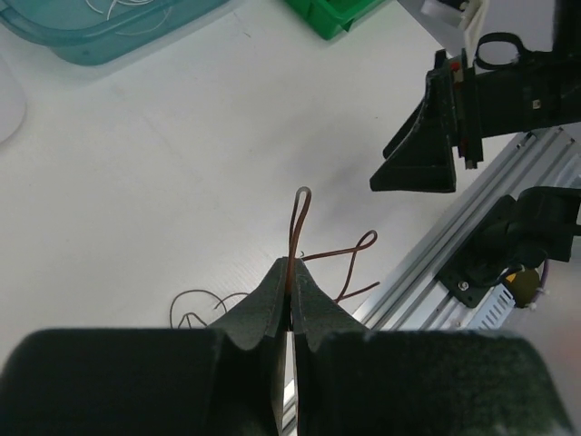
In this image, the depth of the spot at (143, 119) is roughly 48.3 centimetres.
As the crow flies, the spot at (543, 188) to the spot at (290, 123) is 34.7 centimetres.
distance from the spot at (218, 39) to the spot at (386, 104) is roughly 28.5 centimetres
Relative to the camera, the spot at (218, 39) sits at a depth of 54.5 centimetres.
